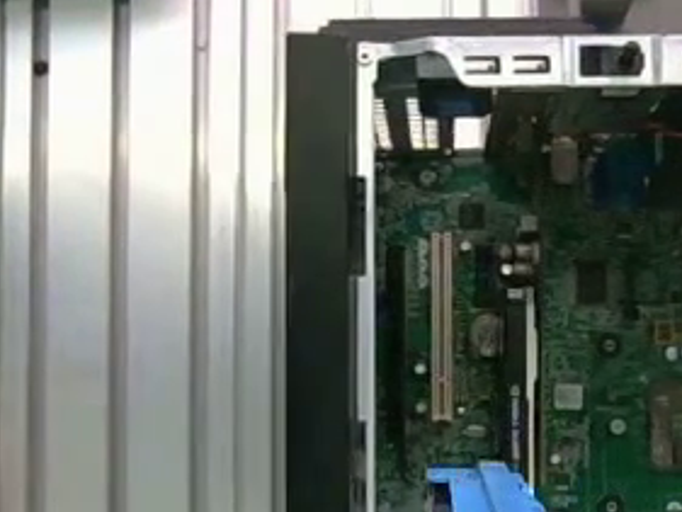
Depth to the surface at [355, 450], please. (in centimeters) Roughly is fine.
29cm
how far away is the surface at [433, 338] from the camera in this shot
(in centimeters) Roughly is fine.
43cm
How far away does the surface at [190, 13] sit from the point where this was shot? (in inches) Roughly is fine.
20in
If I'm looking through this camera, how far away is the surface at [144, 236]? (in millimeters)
486mm
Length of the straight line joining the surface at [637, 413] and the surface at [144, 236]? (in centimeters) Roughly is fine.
25cm
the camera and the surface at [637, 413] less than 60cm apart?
Yes
